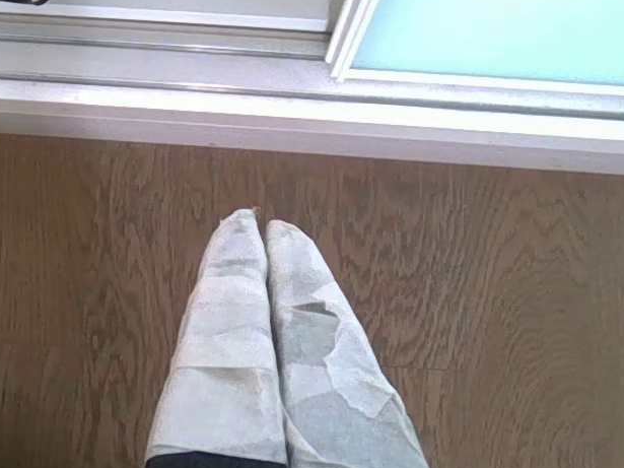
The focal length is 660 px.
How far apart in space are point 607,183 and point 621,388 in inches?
8.43

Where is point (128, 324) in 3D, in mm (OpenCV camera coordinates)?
(-186, 91, 636)

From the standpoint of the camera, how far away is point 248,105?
635mm

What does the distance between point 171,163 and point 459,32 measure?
29.9cm

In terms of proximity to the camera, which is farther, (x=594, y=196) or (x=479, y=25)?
(x=594, y=196)

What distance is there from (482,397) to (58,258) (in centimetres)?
45.2

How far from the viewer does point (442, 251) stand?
70.9 cm

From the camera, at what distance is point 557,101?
67.6 centimetres

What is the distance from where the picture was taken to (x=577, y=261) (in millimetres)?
732

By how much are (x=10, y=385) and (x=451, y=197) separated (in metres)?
0.49

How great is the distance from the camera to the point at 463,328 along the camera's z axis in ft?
2.28

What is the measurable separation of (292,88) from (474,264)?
0.26 metres

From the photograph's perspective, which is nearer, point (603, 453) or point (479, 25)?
point (479, 25)

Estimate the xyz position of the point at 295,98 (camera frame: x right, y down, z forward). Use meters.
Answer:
(-0.019, -0.130, 0.646)

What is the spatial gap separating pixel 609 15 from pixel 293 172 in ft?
0.99

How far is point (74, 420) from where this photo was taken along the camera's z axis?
60.6cm

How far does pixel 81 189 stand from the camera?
25.89 inches

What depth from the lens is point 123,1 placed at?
62.8 cm

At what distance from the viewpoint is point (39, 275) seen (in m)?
0.63

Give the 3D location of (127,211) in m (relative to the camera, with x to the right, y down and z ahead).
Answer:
(-0.193, -0.024, 0.661)
